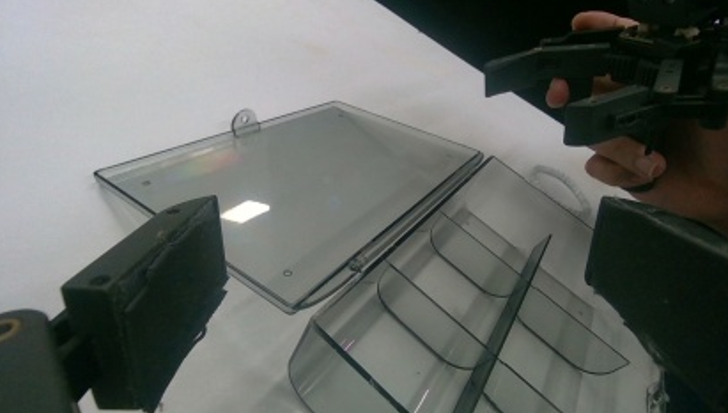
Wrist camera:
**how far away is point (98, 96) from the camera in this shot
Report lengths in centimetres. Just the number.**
21.8

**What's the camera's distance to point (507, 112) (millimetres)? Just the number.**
455

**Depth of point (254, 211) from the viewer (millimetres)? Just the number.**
200

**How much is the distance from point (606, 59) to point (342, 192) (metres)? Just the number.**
0.189

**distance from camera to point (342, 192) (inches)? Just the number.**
9.3

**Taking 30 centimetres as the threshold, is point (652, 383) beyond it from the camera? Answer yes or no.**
no

